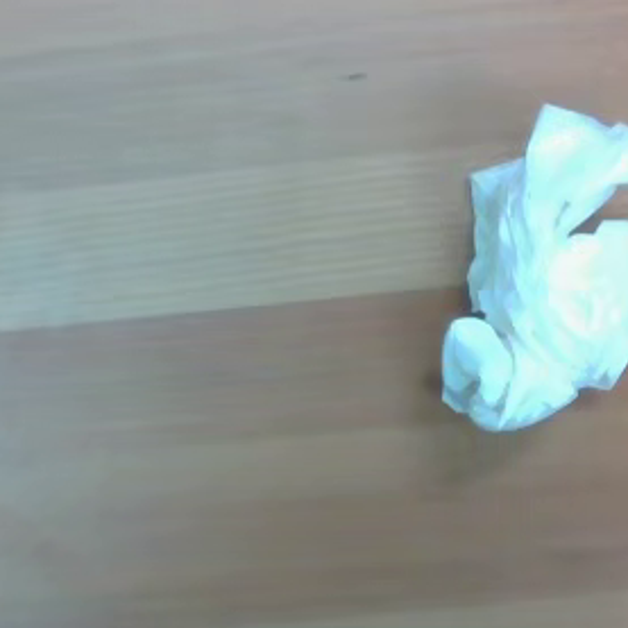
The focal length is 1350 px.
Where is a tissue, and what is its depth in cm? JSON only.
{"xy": [556, 273], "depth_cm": 42.8}
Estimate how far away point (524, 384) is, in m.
0.43
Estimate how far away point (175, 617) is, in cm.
46.9
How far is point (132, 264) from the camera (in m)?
0.47
